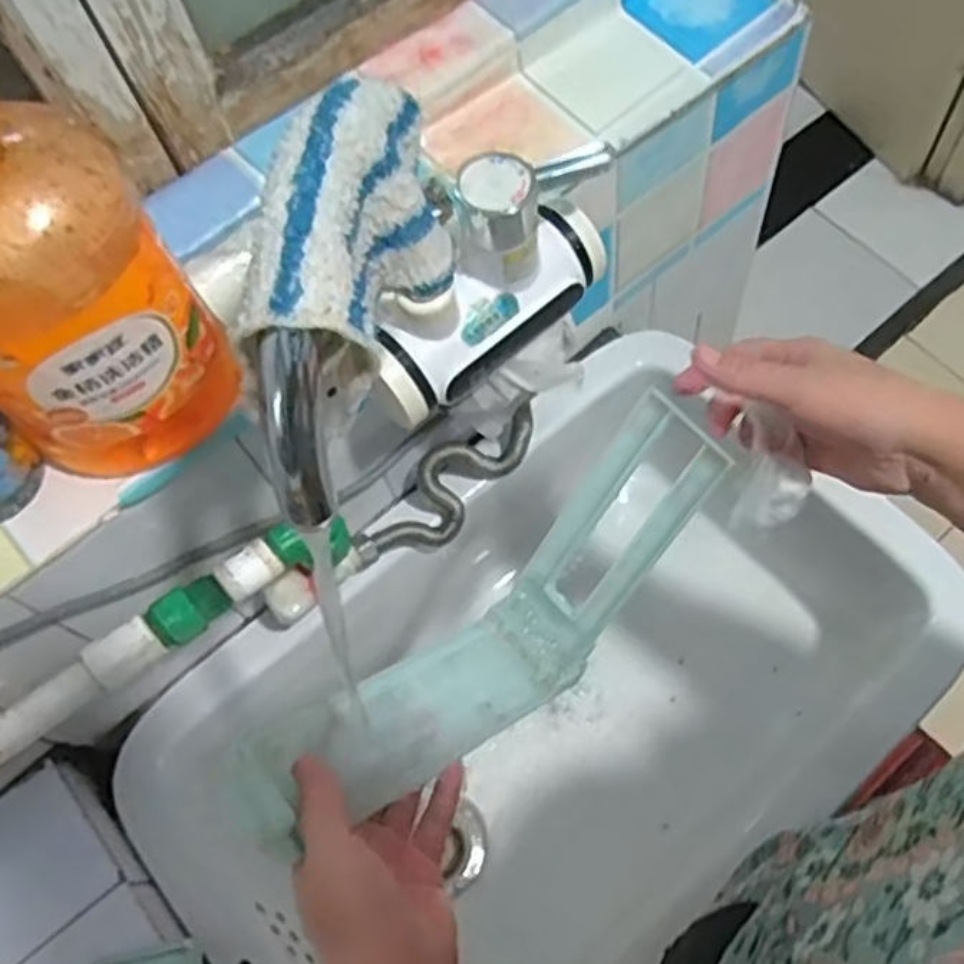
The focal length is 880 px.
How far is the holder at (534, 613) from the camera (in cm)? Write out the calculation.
Endpoints: (264, 842), (722, 441)
Physical size ≈ 33.1 cm
Apparent size = √((722 − 264)² + (842 − 441)²) = 609 px
Distance from the camera = focal length × physical size ÷ apparent size = 880 × 33.1 ÷ 609 = 47.8 cm
